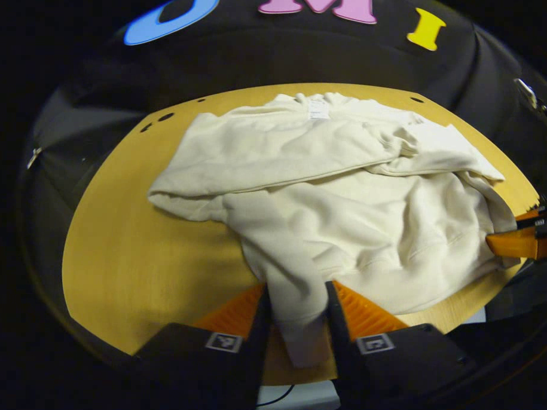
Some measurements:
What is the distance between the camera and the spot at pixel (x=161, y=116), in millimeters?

487 millimeters

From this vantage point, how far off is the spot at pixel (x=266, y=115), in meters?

0.307 meters

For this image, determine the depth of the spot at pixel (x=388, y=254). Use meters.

0.118 meters

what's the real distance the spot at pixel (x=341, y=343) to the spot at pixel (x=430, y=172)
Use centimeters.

20.4 centimeters

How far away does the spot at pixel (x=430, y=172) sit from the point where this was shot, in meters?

0.154 meters

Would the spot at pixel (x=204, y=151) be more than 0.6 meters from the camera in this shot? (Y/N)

N

